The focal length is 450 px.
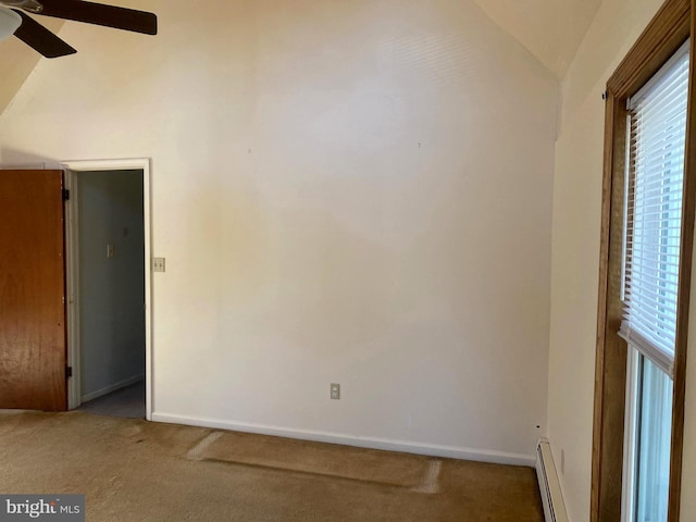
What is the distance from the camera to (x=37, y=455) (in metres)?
2.83

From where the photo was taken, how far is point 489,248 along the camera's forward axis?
2.73 m

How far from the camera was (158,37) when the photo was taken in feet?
10.7

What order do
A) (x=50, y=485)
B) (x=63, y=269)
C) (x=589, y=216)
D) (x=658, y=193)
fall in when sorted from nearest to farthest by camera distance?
1. (x=658, y=193)
2. (x=589, y=216)
3. (x=50, y=485)
4. (x=63, y=269)

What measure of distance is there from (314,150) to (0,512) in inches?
104

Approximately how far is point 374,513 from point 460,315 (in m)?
1.22

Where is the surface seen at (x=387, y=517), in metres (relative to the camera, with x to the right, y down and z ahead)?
(0.20, 1.30, 2.26)

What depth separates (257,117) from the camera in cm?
309

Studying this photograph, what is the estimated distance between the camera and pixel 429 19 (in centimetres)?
276

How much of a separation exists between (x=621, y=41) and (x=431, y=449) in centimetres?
244

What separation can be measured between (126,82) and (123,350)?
95.2 inches

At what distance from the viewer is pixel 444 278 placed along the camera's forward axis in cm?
281

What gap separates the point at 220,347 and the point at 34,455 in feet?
4.23

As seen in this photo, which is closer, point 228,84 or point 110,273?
point 228,84

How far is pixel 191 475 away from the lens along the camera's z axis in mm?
2619

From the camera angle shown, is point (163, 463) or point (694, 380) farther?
point (163, 463)

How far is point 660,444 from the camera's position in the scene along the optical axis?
1.26 metres

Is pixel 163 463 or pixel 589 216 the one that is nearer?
pixel 589 216

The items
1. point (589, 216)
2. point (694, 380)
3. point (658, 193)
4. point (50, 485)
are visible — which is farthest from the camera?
point (50, 485)

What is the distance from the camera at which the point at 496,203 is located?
2.71 meters

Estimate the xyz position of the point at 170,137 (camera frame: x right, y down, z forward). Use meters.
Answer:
(-1.31, -0.91, 3.27)

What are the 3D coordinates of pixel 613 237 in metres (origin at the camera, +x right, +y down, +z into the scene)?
(0.88, -0.08, 1.48)

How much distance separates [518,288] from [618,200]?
1.30 m
